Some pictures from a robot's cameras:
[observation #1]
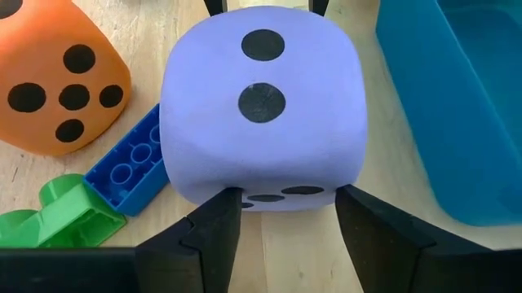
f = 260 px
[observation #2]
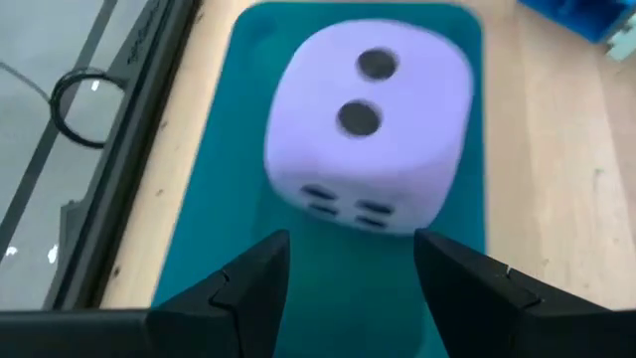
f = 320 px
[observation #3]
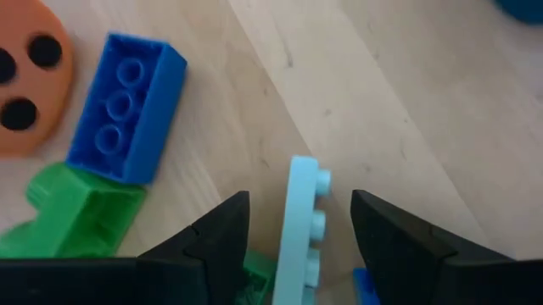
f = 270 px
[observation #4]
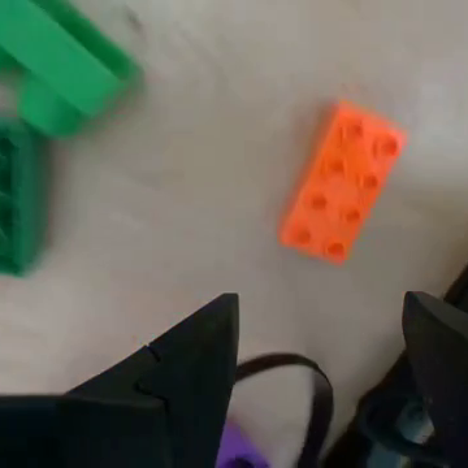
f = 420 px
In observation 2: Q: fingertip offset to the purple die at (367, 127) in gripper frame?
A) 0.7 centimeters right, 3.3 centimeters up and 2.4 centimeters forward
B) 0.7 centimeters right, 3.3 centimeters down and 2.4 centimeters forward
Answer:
A
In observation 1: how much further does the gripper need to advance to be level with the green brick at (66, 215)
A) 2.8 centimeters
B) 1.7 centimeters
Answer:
B
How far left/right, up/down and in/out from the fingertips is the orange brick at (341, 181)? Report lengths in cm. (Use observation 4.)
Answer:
1.5 centimeters right, 1.6 centimeters up and 7.7 centimeters forward.
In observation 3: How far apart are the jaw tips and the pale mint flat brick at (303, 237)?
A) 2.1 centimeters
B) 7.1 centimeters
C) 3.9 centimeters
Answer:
A
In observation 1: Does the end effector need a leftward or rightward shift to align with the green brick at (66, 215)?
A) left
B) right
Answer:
A
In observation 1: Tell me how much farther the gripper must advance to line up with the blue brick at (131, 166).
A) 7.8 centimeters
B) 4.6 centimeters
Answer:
B
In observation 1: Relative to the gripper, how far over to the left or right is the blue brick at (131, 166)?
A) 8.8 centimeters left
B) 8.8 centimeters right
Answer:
A
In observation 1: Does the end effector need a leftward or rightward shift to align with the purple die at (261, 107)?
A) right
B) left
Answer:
B
